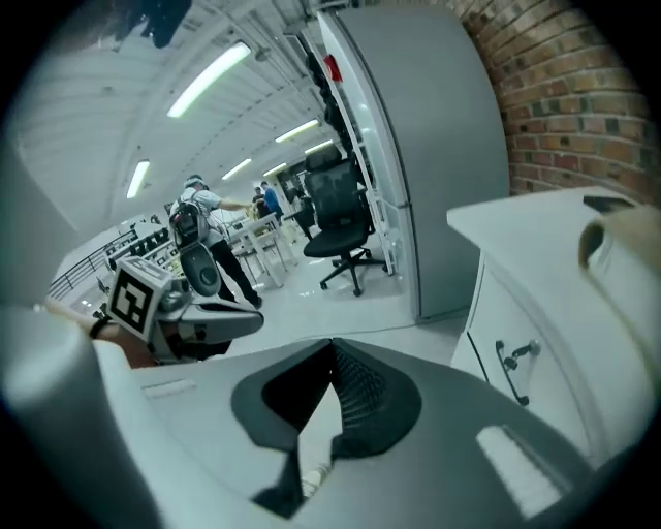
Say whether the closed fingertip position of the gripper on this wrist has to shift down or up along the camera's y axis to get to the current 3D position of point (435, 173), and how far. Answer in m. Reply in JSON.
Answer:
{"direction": "up", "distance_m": 0.370}

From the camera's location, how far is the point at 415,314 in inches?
31.29

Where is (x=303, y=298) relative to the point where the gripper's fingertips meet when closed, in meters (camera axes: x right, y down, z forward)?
(-0.272, 0.285, 1.356)

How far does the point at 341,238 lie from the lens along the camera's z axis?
113.3 cm

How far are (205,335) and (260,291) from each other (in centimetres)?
195.0

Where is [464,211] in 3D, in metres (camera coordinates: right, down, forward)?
(0.202, -0.079, 0.190)

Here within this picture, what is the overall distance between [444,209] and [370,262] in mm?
882

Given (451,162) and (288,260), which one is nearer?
(451,162)

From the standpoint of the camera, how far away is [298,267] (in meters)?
2.12

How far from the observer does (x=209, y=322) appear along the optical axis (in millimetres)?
145

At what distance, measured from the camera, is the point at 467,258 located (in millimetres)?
584

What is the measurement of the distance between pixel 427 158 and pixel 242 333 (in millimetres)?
678

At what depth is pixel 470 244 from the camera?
55.0 cm

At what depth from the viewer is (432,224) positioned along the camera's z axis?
0.55 m

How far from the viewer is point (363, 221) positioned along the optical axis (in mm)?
1270

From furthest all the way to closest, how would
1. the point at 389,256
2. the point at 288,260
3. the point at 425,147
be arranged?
the point at 288,260 → the point at 389,256 → the point at 425,147

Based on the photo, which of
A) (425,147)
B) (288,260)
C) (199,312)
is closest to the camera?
(199,312)

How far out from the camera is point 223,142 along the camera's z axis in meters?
2.50

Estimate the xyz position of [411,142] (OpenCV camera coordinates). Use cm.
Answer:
(26.5, -40.4, 41.1)

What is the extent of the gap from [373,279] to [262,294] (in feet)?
4.38

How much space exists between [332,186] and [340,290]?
3.056 ft

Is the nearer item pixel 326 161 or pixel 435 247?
pixel 435 247

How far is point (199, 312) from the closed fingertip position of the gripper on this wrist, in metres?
0.16

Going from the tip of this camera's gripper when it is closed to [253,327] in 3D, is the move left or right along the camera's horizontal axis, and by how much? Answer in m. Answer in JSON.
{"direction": "left", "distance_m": 0.096}

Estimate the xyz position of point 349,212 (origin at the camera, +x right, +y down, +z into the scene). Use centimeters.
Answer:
(15.4, -44.9, 134.2)

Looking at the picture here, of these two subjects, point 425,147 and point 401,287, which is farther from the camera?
point 401,287

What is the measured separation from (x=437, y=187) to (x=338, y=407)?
3.377ft
